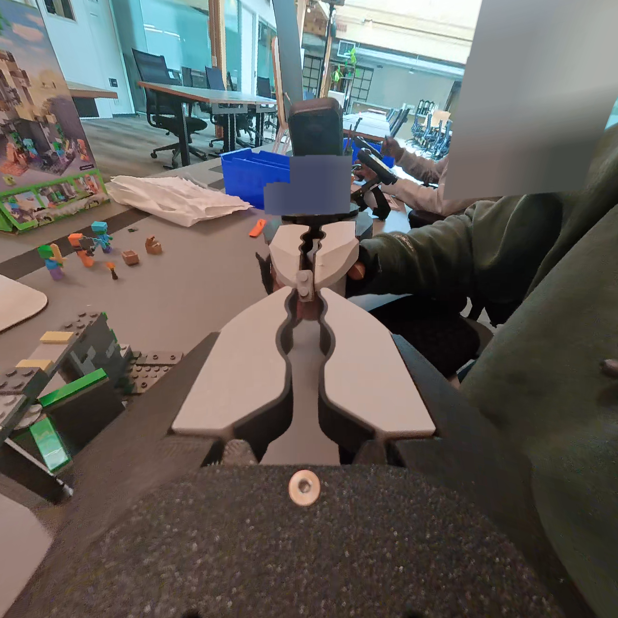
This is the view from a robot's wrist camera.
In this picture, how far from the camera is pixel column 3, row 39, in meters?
0.345 m.
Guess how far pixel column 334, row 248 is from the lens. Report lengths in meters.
Roughly 0.165 m from the viewpoint.
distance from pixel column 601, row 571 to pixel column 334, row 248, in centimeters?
22.2 cm
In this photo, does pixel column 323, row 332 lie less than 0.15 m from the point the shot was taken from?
Yes
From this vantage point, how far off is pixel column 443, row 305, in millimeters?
The camera is 409 mm from pixel column 443, row 305.
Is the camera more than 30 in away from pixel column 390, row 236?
No
